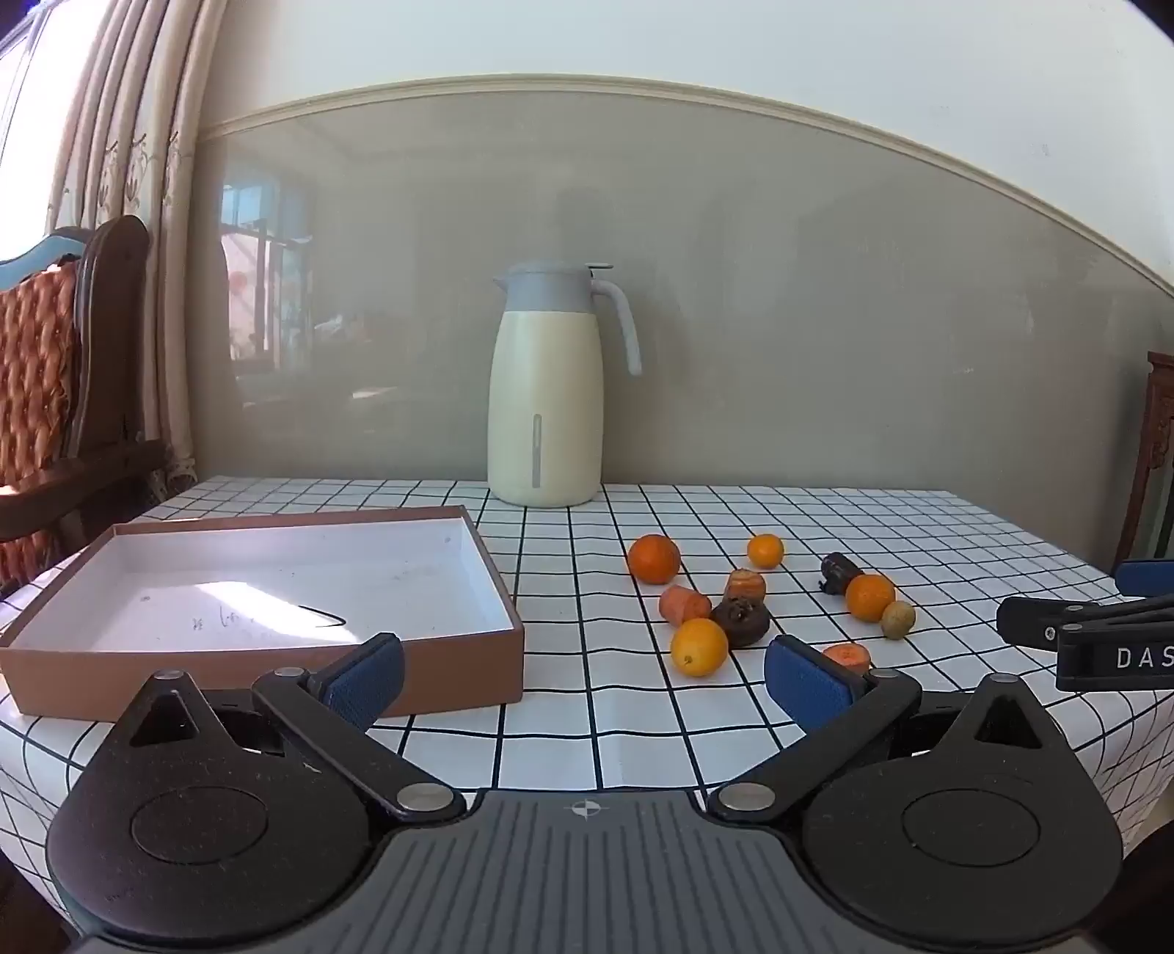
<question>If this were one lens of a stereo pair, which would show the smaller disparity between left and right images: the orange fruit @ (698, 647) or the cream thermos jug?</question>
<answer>The cream thermos jug</answer>
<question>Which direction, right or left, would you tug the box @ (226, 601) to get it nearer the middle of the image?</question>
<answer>Right</answer>
